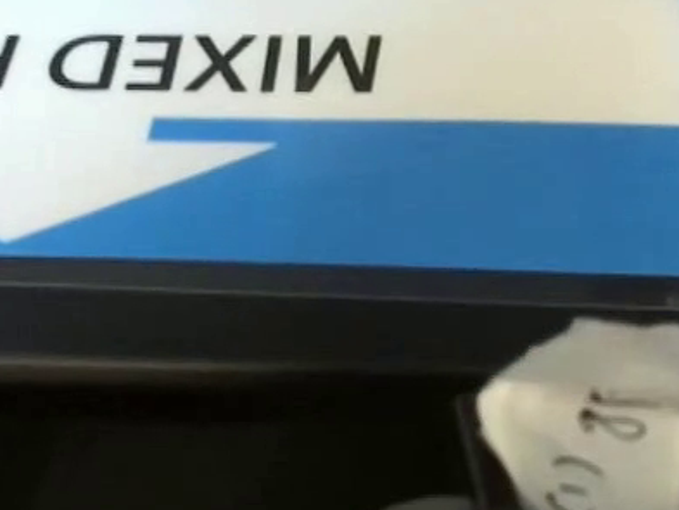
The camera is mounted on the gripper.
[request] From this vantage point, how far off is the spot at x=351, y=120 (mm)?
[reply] Approximately 255 mm.
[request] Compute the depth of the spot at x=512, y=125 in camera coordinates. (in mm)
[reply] Approximately 252 mm.
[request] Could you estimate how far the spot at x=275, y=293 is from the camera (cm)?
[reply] Approximately 22.9 cm.
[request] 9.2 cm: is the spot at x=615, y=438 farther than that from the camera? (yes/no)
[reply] Yes.
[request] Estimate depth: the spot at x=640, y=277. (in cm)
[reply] Approximately 22.7 cm.
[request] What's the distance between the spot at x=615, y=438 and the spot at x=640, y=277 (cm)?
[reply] Approximately 9.4 cm.
